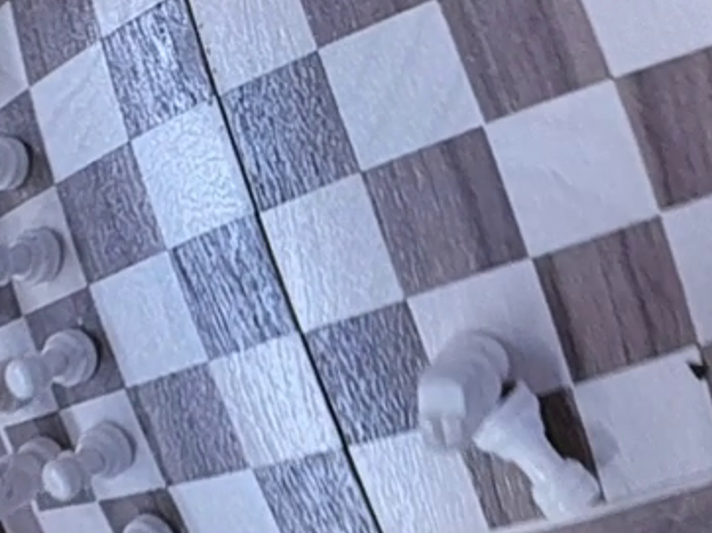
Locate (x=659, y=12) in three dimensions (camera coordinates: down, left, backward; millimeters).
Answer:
(-54, -64, -125)

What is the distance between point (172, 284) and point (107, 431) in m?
0.050

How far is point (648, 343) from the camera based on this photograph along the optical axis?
0.445 ft

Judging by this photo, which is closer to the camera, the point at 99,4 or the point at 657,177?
the point at 657,177

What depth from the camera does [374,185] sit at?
0.492ft

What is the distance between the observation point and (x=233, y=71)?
0.157 m

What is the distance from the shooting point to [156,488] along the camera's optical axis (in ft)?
0.595

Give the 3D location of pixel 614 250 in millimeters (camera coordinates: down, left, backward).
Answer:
(-3, -55, -135)

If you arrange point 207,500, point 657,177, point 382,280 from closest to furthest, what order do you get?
point 657,177 → point 382,280 → point 207,500

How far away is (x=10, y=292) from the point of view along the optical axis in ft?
0.618

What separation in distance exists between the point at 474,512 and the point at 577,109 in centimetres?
9.7

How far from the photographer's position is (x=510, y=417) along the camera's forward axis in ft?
0.446

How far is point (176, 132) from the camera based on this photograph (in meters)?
0.163

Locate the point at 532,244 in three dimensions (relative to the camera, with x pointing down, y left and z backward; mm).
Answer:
(-5, -38, -141)

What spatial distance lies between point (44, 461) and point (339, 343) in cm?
10.4

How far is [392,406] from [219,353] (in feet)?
0.153

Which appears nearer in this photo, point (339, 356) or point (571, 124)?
point (571, 124)

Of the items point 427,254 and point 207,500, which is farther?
point 207,500

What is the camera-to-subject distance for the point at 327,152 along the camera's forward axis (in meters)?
0.152

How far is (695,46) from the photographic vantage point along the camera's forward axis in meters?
0.124

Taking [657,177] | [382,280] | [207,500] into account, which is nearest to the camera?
[657,177]

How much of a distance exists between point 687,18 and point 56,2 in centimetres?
16.6

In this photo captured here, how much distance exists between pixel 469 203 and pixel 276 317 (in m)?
0.054
